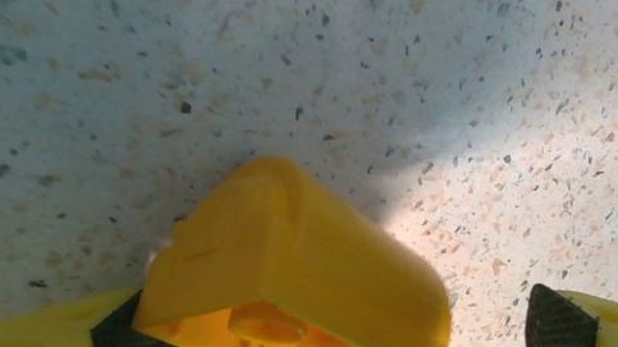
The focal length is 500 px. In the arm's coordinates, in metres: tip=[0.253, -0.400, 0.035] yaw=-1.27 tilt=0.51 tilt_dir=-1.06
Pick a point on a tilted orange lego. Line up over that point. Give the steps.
Tilted orange lego: pixel (294, 287)
Where the gripper would land: (345, 314)
Error right in the picture: about -0.015 m
Error up in the picture: about 0.020 m
Picture right, in the arm's axes = (cos(yaw), sin(yaw)) = (cos(-1.27), sin(-1.27)) = (0.296, -0.955)
Picture up, in the arm's axes = (-sin(yaw), cos(yaw)) = (0.955, 0.296)
Move = error right * picture right + error up * picture up = -0.015 * (0.296, -0.955) + 0.020 * (0.955, 0.296) = (0.015, 0.020) m
New position = tip + move = (0.253, -0.400) + (0.015, 0.020) = (0.268, -0.380) m
Distance to move = sqrt(0.015^2 + 0.020^2) = 0.025 m
Lined up before the move (within 0.02 m)? 0.025 >= 0.02, so no
